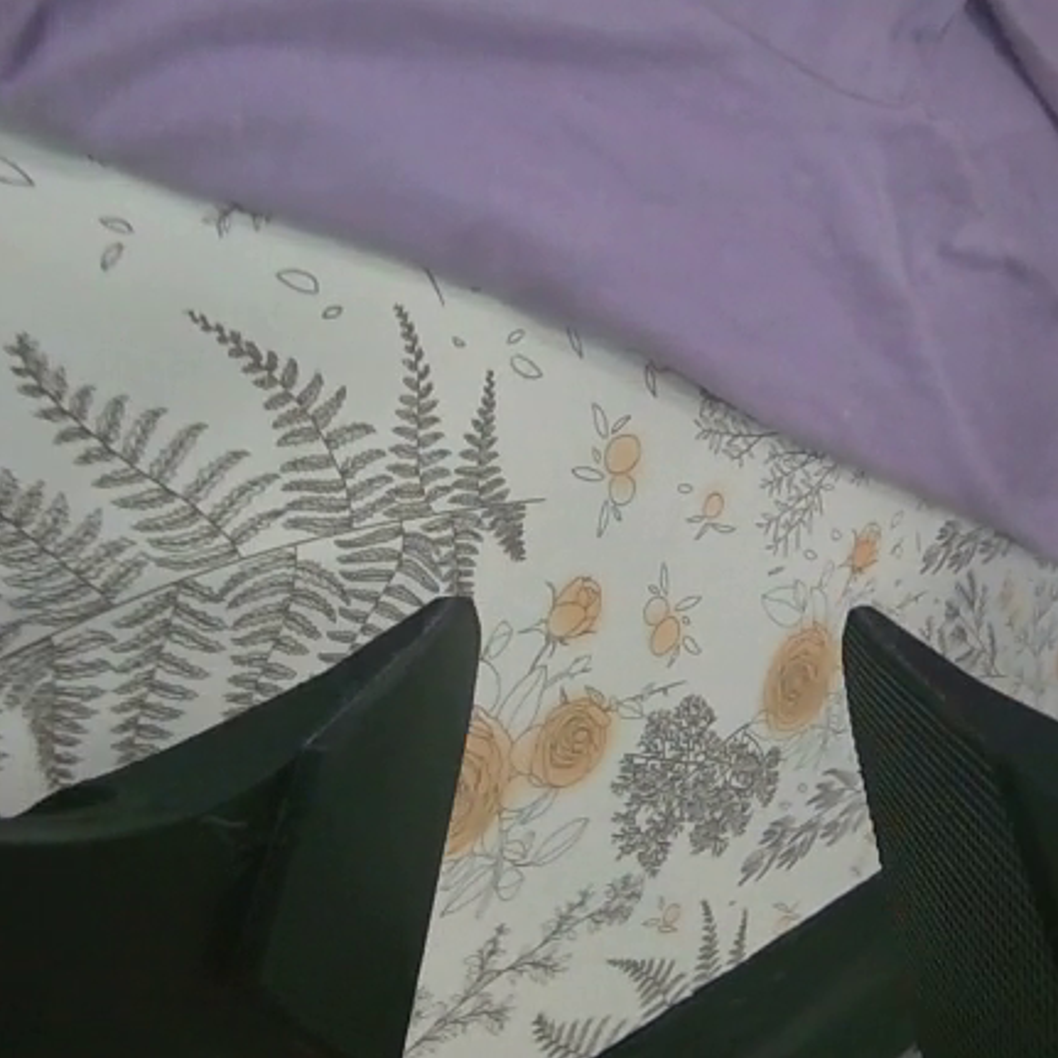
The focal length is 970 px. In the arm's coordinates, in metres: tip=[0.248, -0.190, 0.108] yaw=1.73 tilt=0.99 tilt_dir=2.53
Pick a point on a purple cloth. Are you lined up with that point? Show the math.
Purple cloth: at (902, 173)
Spot straight below the gripper: (354, 522)
Offset right in the image ≈ 0.205 m
Offset up in the image ≈ 0.088 m
Image right, in the arm's axes = (cos(yaw), sin(yaw)) = (cos(1.73), sin(1.73)) = (-0.159, 0.987)
Image up, in the arm's axes = (-sin(yaw), cos(yaw)) = (-0.987, -0.159)
Move = offset right × image right + offset up × image up = 0.205 × (-0.159, 0.987) + 0.088 × (-0.987, -0.159) = (-0.119, 0.188) m
Target = tip + move = (0.248, -0.190) + (-0.119, 0.188) = (0.129, -0.002) m
Distance to move = √((-0.119)² + 0.188²) = 0.222 m
Lined up (within 0.02 m)? 0.222 ≥ 0.02, so no
